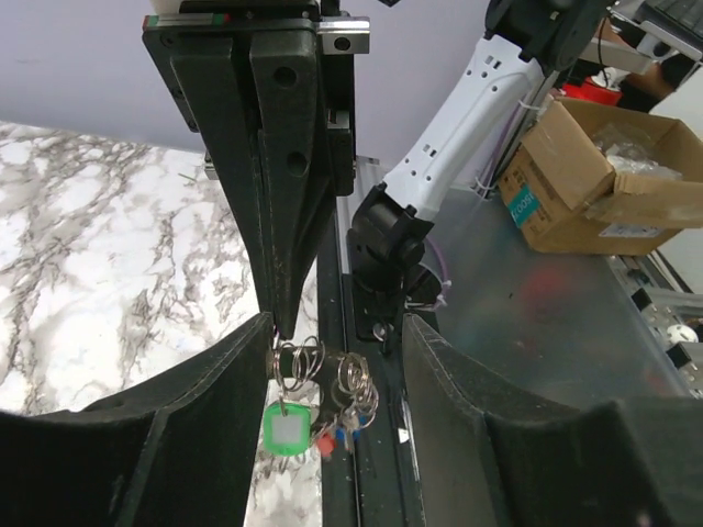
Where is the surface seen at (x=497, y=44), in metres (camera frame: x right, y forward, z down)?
(0.141, 0.422, -0.222)

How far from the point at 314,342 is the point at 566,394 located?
33.5 cm

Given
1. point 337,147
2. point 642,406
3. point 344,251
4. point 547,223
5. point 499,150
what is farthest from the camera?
point 499,150

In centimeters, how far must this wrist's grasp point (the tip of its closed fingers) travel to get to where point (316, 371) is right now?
7.9

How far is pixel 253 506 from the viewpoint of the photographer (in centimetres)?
38.3

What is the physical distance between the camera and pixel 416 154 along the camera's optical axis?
47.4 cm

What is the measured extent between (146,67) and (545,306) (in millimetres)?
715

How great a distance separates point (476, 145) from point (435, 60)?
29.7cm

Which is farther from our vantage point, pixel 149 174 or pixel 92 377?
pixel 149 174

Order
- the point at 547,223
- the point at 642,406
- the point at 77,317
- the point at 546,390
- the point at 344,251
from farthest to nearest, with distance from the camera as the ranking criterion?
the point at 547,223, the point at 344,251, the point at 546,390, the point at 77,317, the point at 642,406

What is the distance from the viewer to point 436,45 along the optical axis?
2.182ft

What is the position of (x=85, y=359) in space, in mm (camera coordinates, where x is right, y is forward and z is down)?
(-274, 433, 92)

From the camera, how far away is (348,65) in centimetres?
17.7

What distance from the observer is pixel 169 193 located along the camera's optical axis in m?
0.63

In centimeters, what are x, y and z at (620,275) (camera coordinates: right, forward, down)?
(48.3, 77.5, 1.1)

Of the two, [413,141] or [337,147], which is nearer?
[337,147]

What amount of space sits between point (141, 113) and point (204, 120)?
2.147 feet

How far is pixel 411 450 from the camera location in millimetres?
455

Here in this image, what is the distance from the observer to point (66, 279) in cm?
48.9

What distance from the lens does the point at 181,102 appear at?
170mm

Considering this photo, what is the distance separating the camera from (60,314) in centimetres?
45.9

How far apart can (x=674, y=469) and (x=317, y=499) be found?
1.394 feet

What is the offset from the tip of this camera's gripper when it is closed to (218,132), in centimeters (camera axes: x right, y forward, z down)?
(-4.4, 1.0, -7.0)

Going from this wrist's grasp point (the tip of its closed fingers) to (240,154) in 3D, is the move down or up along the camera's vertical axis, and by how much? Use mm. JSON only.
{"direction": "up", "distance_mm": 63}

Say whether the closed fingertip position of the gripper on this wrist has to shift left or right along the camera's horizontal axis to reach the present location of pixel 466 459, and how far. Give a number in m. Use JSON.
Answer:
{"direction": "right", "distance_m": 0.022}

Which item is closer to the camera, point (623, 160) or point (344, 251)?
point (344, 251)

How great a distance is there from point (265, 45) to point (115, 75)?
2.150 feet
